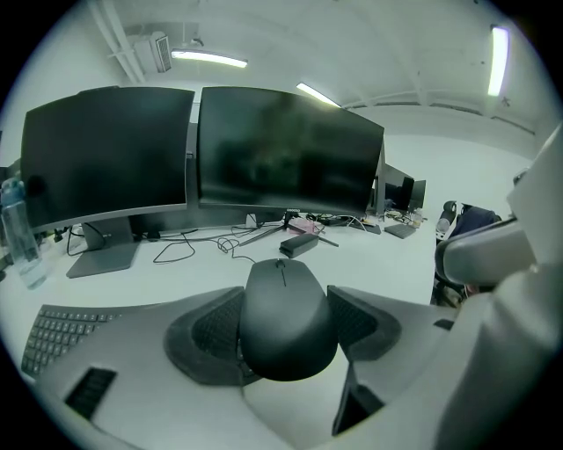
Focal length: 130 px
Say the depth of the spot at pixel (269,185). Reply in plain English.
=> From where the picture was taken, the spot at pixel (269,185) is about 0.393 m away.
Next, the distance between the spot at pixel (402,251) and the spot at pixel (296,312). Reply in plain English.
=> Taking depth into account, the spot at pixel (402,251) and the spot at pixel (296,312) are 0.604 m apart.
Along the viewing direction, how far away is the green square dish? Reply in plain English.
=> The camera can't see the green square dish from here.
Does the photo show a black mouse?
=> yes
